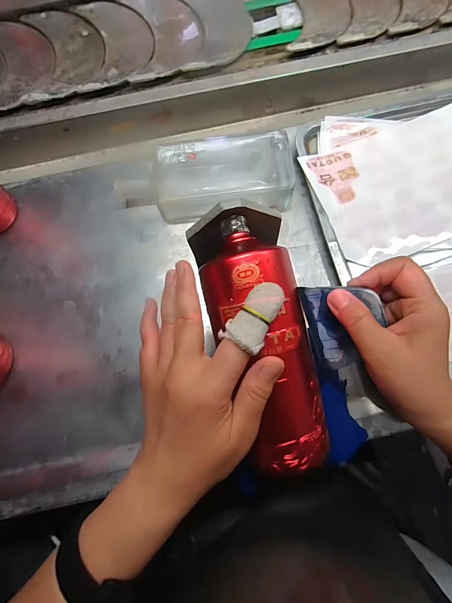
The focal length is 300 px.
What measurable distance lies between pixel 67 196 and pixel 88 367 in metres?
0.25

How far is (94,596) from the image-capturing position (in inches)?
8.61

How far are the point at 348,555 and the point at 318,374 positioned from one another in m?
0.14

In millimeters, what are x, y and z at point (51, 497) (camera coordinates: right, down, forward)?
(-186, 207, 340)

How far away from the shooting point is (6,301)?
0.40 meters

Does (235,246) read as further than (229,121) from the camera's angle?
No

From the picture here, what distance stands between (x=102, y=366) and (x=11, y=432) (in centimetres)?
12.4

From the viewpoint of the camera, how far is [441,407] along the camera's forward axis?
8.66 inches

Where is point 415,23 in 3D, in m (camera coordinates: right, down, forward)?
(0.281, -0.412, 0.421)

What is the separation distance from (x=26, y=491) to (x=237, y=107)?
1.850 ft

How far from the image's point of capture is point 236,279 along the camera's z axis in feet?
0.78

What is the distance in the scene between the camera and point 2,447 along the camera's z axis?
362 millimetres

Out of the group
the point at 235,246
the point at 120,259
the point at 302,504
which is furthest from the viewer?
the point at 120,259

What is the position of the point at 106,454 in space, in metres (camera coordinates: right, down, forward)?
(-0.134, 0.169, 0.354)

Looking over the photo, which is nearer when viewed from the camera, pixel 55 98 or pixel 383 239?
pixel 383 239

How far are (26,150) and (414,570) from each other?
26.10 inches

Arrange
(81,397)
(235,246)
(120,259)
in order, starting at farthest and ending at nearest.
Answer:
(120,259)
(81,397)
(235,246)

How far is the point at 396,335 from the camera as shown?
0.745 feet

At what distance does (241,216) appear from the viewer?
0.28 meters

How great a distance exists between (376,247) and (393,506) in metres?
0.32

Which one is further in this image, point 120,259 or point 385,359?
point 120,259

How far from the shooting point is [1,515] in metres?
0.34

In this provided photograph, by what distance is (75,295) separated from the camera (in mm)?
398
